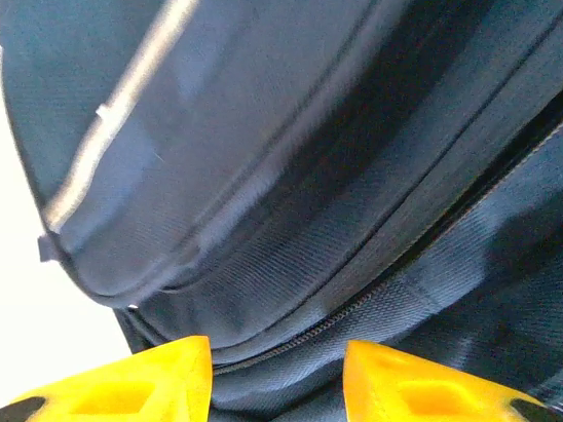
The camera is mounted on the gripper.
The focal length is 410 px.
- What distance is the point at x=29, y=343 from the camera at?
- 0.366 m or so.
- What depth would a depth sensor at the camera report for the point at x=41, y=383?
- 0.353 m.
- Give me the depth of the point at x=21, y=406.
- The camera is 0.062 m from the point at x=21, y=406.
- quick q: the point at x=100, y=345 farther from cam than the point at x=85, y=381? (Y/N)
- Y
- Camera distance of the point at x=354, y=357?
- I'd say 0.083 m.
